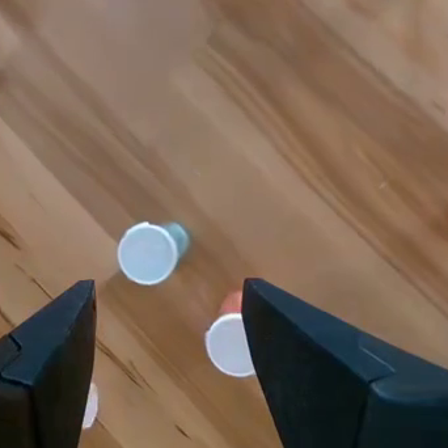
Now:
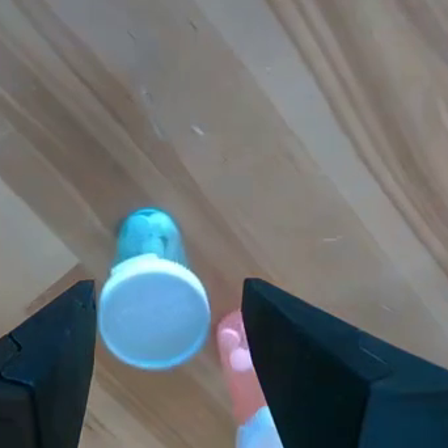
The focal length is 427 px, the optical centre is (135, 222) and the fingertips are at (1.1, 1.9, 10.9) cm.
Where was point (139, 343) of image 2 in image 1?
[140, 268]
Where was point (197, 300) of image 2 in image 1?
[167, 243]
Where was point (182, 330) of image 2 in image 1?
[165, 261]
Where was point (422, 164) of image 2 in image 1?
[351, 184]
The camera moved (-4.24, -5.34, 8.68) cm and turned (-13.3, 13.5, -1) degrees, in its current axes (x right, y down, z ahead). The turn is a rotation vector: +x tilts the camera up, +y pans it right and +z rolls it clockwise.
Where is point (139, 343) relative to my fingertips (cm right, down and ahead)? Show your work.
Match in image 1: (140, 268)
Lens distortion: small
Without the rotation = (140, 268) rotated by (13.3, -13.5, 1) degrees = (37, 167)
Disparity in y = 167 - 343 = -176 px
Pixels from centre = 167 - 222 = -55 px
Depth = (focal length * move down - pixels from centre * move ahead) / disparity = (427 * (-5.34) - (-55) * 8.68) / (-176) = (-2280.18 - (-477.4)) / (-176) = -1802.78 / (-176) = 10.2 cm
Right of the camera = (x - centre x) * depth / focal length = (139 - 135) * 10.2 / 427 = 0.1 cm
Down from the camera = (y - centre y) * depth / focal length = (343 - 222) * 10.2 / 427 = 2.9 cm
From the fingertips = (right, down, depth) - fingertips = (0.1, 2.9, 10.2) - (1.1, 1.9, 10.9) = (-1.0, 1.0, -0.7) cm
Between the fingers? yes
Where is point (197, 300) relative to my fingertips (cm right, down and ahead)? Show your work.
Match in image 1: (167, 243)
Lens distortion: small
Without the rotation = (167, 243) rotated by (13.3, -13.5, 1) degrees = (65, 142)
Disparity in y = 142 - 300 = -158 px
Pixels from centre = 142 - 222 = -80 px
Depth = (focal length * move down - pixels from centre * move ahead) / disparity = (427 * (-5.34) - (-80) * 8.68) / (-158) = (-2280.18 - (-694.4)) / (-158) = -1585.78 / (-158) = 10.0 cm
Right of the camera = (x - centre x) * depth / focal length = (197 - 135) * 10.0 / 427 = 1.5 cm
Down from the camera = (y - centre y) * depth / focal length = (300 - 222) * 10.0 / 427 = 1.8 cm
From the fingertips = (right, down, depth) - fingertips = (1.5, 1.8, 10.0) - (1.1, 1.9, 10.9) = (0.4, -0.1, -0.9) cm
Between the fingers? yes
